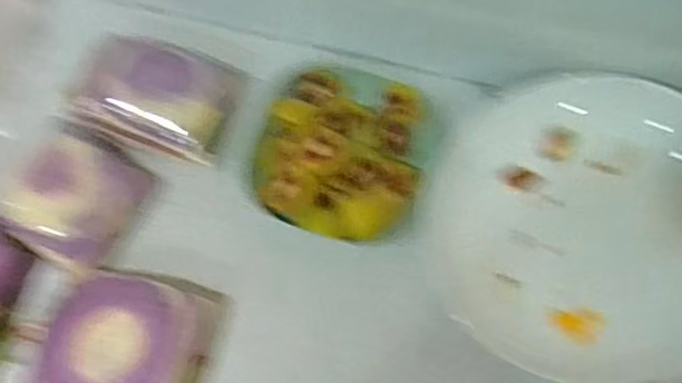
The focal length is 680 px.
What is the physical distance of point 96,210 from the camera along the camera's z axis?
51.4 centimetres

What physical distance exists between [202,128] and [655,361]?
1.195 feet

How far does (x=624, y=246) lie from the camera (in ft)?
1.74

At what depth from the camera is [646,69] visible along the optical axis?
1.681 feet

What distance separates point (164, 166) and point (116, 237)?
72 millimetres

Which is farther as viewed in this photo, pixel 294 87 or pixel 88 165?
pixel 294 87

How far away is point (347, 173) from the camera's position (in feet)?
1.71

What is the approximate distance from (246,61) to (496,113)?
0.728 ft

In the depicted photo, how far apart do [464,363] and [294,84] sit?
9.91 inches

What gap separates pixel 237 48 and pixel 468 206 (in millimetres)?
248

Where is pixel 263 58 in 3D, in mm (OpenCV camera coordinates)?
(-72, -120, 618)

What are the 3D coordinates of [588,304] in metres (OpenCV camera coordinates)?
(0.170, 0.081, 0.513)

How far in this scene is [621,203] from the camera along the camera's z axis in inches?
21.05

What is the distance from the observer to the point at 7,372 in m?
0.49

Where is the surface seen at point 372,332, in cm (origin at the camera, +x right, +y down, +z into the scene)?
(2.2, 10.6, 51.9)

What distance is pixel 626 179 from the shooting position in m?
0.53

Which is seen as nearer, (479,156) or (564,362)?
(564,362)

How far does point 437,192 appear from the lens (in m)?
0.54

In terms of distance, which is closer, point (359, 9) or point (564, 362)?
point (564, 362)

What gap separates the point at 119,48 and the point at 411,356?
0.33 meters

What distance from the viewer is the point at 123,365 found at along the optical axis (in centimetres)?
45.1
